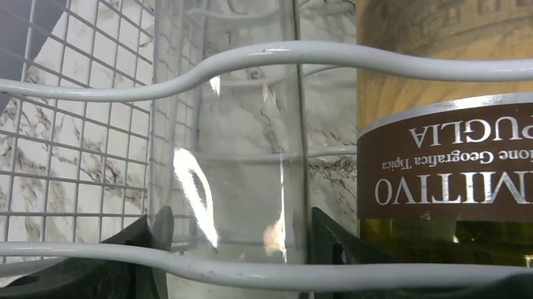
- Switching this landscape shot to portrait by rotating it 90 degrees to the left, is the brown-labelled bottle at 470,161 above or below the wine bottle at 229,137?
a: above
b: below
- a
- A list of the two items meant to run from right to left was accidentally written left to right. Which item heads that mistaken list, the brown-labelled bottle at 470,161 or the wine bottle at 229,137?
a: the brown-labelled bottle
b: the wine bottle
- b
